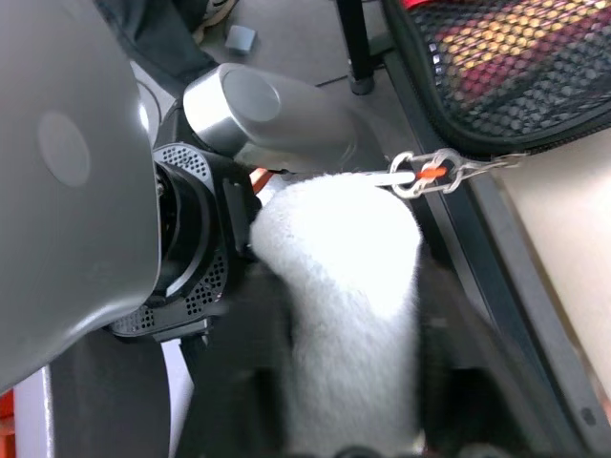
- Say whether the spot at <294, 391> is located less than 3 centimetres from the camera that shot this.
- No.
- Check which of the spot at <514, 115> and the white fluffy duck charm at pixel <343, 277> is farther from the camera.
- Probably the spot at <514, 115>.
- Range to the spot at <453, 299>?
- 0.067 metres or so.
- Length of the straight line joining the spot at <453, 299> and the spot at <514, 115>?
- Close to 0.136 metres.
